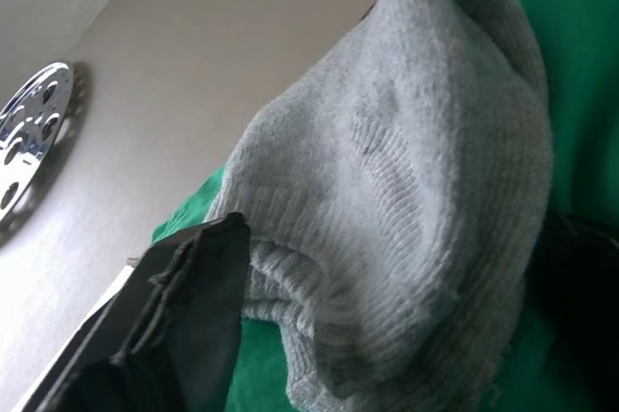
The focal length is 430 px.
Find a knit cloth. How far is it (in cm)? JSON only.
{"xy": [387, 183], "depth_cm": 8.0}
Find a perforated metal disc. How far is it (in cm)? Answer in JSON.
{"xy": [33, 116], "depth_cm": 38.2}
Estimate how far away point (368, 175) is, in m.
0.09
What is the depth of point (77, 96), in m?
0.36
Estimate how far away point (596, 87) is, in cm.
8.5
